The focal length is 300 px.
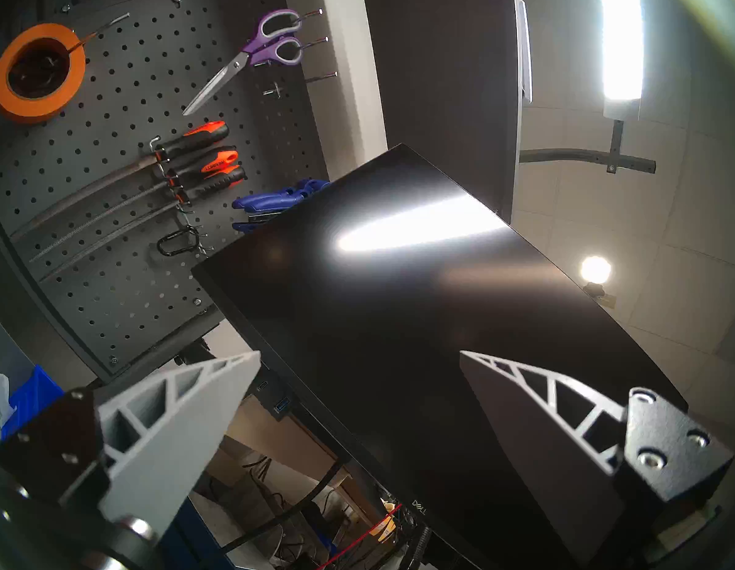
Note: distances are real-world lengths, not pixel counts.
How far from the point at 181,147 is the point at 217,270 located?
199 mm

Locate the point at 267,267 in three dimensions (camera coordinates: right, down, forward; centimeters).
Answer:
(-10.4, -1.8, 30.7)

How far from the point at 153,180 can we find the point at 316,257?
0.854 feet

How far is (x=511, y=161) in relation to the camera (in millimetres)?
527

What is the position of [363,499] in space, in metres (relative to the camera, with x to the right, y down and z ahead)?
(-0.009, 0.701, 0.919)

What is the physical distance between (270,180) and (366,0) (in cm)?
41.2

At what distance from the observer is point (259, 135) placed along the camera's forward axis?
460mm

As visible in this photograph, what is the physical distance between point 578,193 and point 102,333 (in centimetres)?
185.5

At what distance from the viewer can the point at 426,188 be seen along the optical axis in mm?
409

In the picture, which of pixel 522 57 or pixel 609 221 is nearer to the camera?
pixel 522 57

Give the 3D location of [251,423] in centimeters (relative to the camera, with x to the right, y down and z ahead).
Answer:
(-25.4, 30.6, 63.2)

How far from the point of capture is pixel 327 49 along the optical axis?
614 millimetres

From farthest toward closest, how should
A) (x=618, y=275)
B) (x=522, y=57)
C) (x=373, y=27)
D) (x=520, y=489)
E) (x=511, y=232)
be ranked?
1. (x=618, y=275)
2. (x=373, y=27)
3. (x=522, y=57)
4. (x=511, y=232)
5. (x=520, y=489)

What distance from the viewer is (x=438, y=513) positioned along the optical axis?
233 millimetres

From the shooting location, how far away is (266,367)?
0.281 m

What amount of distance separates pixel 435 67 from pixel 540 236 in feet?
4.853

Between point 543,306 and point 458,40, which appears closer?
point 543,306

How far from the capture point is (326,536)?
0.968 m

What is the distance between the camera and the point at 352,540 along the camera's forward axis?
130.4cm

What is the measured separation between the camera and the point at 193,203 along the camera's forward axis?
409 mm

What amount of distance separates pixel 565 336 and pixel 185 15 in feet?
2.115

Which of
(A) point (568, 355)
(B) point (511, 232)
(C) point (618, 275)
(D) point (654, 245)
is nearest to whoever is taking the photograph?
(A) point (568, 355)
